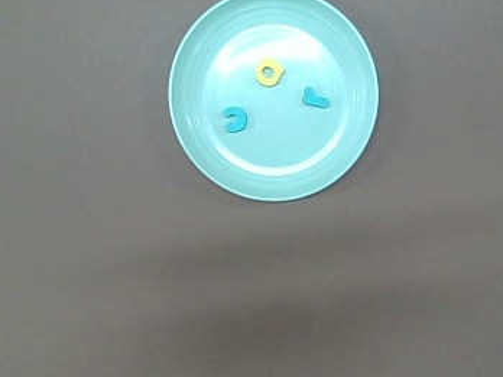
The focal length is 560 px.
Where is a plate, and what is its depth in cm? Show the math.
Position in the image: (273, 83)
Edges: (169, 93), (377, 93)
Size in pixels = 377 − 169 = 208 px
True size ≈ 19.6 cm
Distance from the camera = focal length × true size / size in pixels = 560 × 19.6 / 208 = 52.8 cm
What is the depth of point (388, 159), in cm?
56.3
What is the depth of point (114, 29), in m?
0.54
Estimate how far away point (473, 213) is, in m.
0.57
